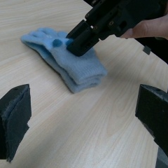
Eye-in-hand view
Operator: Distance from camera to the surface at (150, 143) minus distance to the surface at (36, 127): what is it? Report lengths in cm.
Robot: 6.6 cm more distance.
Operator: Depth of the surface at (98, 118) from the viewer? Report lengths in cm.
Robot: Looks like 20.1 cm.
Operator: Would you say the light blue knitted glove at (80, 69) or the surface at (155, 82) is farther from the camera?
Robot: That's the surface at (155, 82).
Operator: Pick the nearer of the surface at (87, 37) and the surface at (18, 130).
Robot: It's the surface at (18, 130).
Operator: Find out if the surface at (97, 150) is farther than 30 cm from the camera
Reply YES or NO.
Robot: NO
